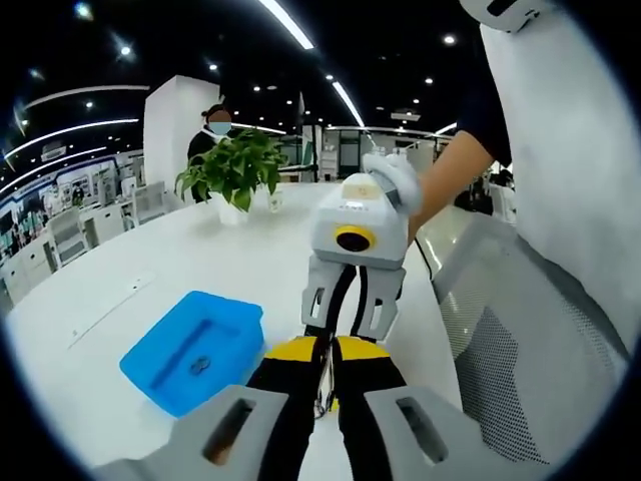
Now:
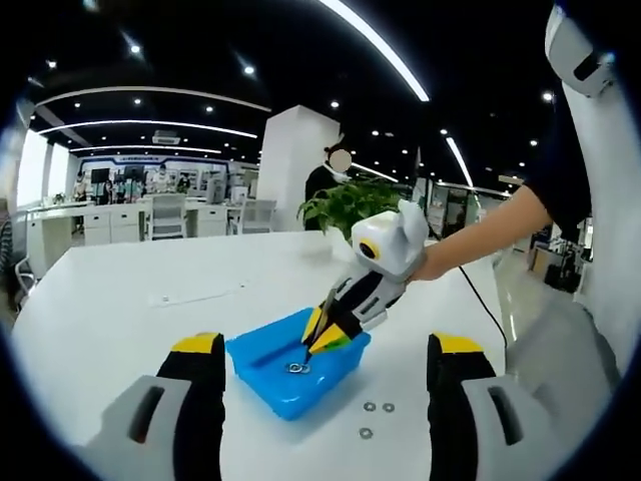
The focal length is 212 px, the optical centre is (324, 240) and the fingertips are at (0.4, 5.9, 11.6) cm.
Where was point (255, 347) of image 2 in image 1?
[154, 356]
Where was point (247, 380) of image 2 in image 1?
[157, 400]
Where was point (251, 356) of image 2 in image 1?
[153, 369]
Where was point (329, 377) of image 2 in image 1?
[235, 363]
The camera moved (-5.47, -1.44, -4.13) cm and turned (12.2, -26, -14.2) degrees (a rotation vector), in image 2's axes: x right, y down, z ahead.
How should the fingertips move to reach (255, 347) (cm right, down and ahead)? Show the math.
Match in image 1: (154, 356)
Lens distortion: too large to triangulate
Depth by eye ≈ 25.4 cm
Right of the camera ≈ -9.5 cm
Down from the camera ≈ 14.6 cm
Offset = (right, down, depth) − fingertips = (-9.5, 14.6, 25.4) − (0.4, 5.9, 11.6) = (-9.9, 8.7, 13.8) cm
Between the fingers? no
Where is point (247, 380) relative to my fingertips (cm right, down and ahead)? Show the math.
Match in image 1: (157, 400)
Lens distortion: too large to triangulate
Depth by eye ≈ 18.4 cm
Right of the camera ≈ -8.4 cm
Down from the camera ≈ 15.3 cm
Offset = (right, down, depth) − fingertips = (-8.4, 15.3, 18.4) − (0.4, 5.9, 11.6) = (-8.8, 9.4, 6.8) cm
Between the fingers? no
